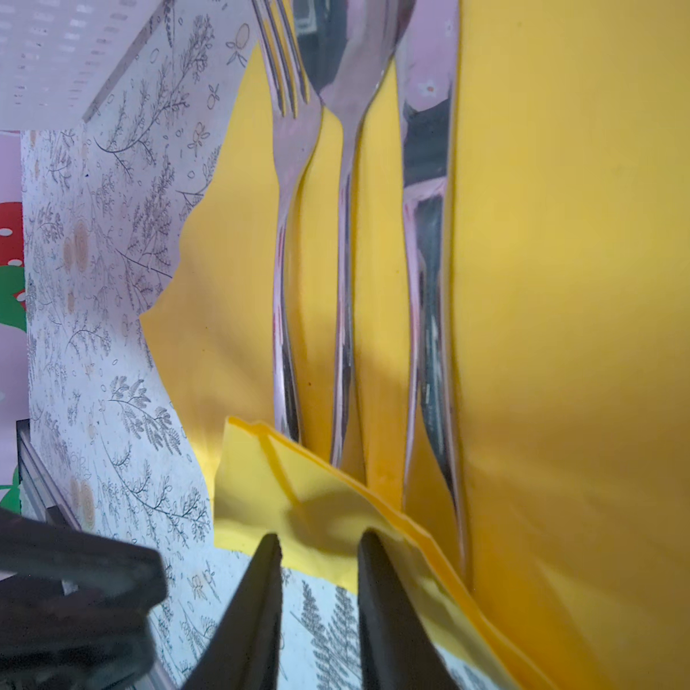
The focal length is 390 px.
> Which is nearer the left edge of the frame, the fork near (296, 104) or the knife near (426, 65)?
The fork
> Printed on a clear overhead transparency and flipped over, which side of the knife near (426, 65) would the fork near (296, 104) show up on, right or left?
Right
